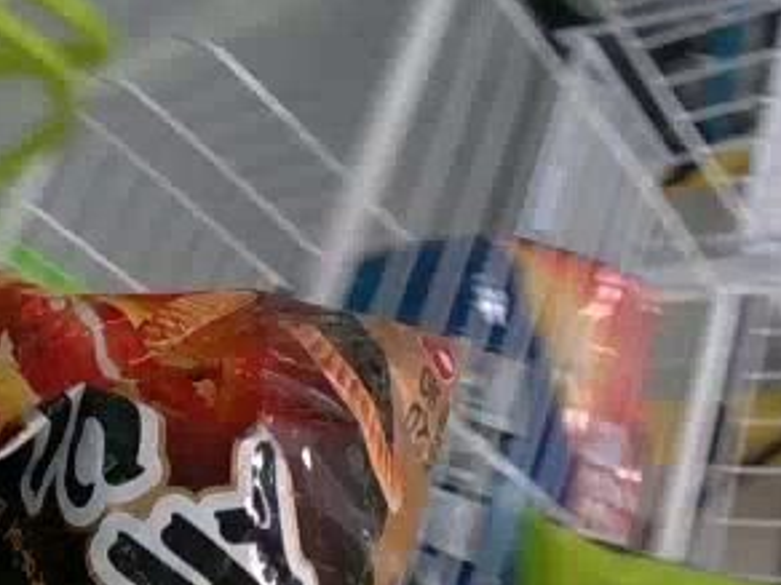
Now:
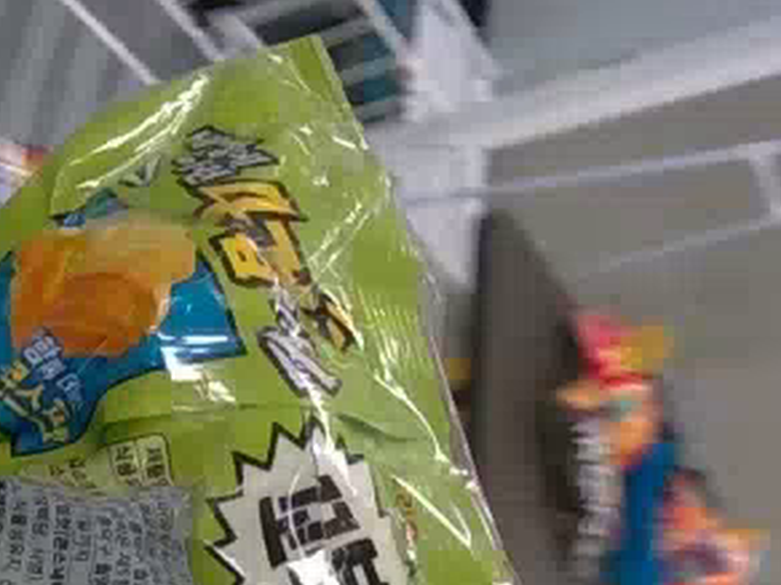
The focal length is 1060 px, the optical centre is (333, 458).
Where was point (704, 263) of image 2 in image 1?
out of view
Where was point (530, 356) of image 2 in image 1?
out of view
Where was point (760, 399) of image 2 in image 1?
out of view
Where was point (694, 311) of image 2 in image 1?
out of view
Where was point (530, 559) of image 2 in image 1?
out of view
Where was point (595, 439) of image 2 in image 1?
out of view
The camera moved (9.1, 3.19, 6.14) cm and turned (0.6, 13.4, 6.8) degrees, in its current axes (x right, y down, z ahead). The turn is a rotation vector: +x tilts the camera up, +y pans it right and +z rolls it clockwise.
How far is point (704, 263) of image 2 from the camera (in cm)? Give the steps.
Same point in image 1: out of view, so can't triangulate
Depth ≈ 167.1 cm
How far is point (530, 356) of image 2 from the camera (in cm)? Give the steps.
Same point in image 1: out of view, so can't triangulate
Depth ≈ 134.1 cm
